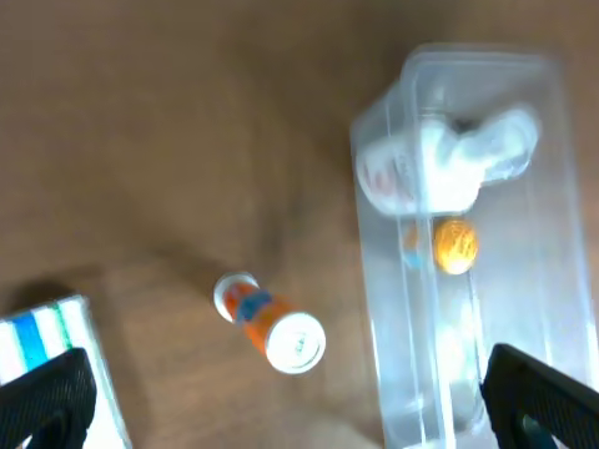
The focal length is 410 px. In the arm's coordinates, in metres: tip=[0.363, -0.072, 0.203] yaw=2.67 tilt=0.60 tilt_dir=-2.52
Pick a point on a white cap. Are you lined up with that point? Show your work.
White cap: at (296, 337)
Going straight down, the gripper lands at: (204, 288)
Offset right in the picture ≈ 0.028 m
Offset up in the picture ≈ -0.011 m
Picture right, in the arm's axes = (cos(yaw), sin(yaw)) = (cos(2.67), sin(2.67)) = (-0.891, 0.454)
Picture up, in the arm's axes = (-sin(yaw), cos(yaw)) = (-0.454, -0.891)
Move = offset right · picture right + offset up · picture up = 0.028 · (-0.891, 0.454) + (-0.011) · (-0.454, -0.891) = (-0.020, 0.023) m
New position = tip + move = (0.363, -0.072) + (-0.020, 0.023) = (0.343, -0.049) m
Distance to move = √((-0.020)² + 0.023²) = 0.030 m
Lined up (within 0.02 m)? 0.030 ≥ 0.02, so no
